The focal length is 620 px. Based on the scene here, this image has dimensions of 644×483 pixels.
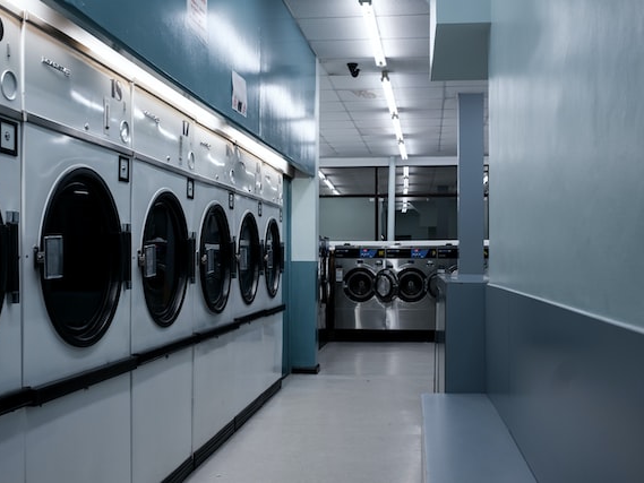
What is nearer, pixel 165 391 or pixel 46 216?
pixel 46 216

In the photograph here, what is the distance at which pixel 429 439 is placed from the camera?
9.27 ft

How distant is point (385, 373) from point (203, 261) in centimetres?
406

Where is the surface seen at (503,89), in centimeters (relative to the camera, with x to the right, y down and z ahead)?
(93, -78, 315)

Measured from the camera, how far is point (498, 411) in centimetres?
324

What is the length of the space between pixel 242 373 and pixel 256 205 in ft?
5.04

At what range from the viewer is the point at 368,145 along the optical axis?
1225cm

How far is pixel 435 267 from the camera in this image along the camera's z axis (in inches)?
417

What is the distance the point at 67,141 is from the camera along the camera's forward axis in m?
2.67

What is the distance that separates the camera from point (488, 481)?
2.24 meters

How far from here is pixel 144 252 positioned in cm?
342

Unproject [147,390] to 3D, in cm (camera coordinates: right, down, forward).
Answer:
(-97, 83, 346)

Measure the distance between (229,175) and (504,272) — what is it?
99.0 inches

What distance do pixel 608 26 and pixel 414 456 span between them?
371cm

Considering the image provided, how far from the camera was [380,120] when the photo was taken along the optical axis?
1022 centimetres

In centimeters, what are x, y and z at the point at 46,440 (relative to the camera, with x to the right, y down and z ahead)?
(-110, 80, 250)

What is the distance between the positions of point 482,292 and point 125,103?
240 centimetres

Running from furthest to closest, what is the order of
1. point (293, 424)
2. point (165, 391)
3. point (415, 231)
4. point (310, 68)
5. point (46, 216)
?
point (415, 231) → point (310, 68) → point (293, 424) → point (165, 391) → point (46, 216)

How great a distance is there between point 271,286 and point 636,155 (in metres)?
5.26

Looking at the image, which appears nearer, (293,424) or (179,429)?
(179,429)

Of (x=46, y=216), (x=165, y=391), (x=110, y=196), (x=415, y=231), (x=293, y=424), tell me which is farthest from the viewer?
(x=415, y=231)

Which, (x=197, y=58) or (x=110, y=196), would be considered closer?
(x=110, y=196)

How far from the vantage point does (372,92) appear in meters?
8.66
